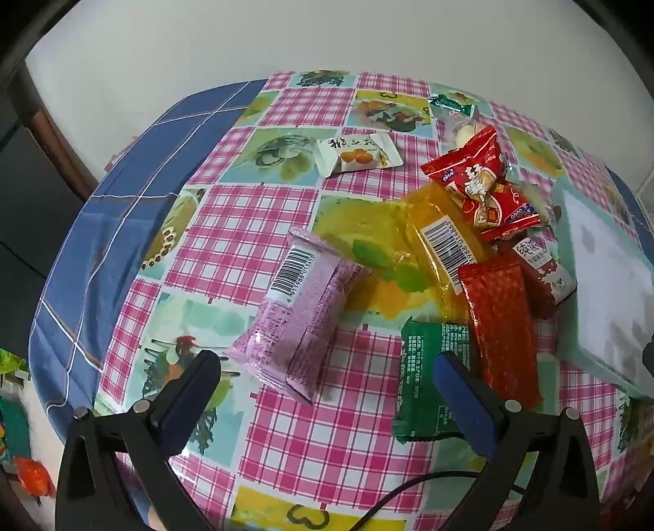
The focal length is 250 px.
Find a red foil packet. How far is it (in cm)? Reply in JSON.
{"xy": [493, 286], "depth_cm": 14.3}
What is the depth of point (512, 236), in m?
0.170
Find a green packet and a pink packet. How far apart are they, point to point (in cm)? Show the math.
Green packet: at (423, 417), depth ≈ 12.0 cm
Pink packet: at (282, 349), depth ≈ 13.8 cm
Gap across the image ≈ 8.9 cm
Depth gap = 13.8 - 12.0 = 1.8 cm
Total distance = √(gap across the image² + depth gap²) = √(8.9² + 1.8²) = 9.1 cm
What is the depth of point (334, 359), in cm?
16.4
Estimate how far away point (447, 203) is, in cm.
16.4
